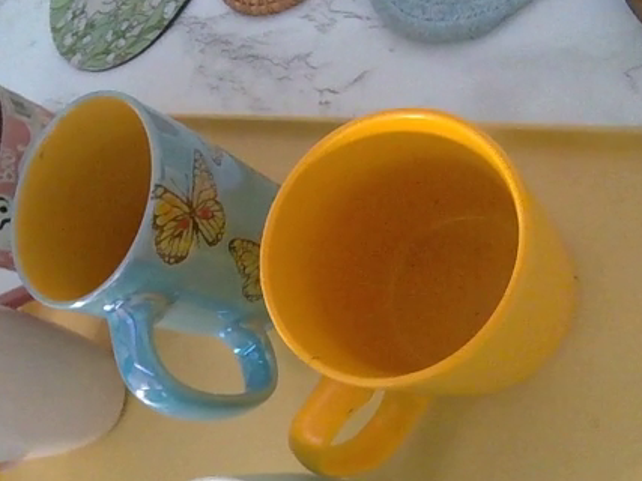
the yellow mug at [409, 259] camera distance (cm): 26.1
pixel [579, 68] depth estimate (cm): 26.1
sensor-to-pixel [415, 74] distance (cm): 29.8
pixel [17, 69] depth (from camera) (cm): 48.7
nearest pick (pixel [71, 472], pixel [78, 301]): pixel [78, 301]
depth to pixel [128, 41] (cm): 41.6
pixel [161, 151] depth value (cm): 20.5
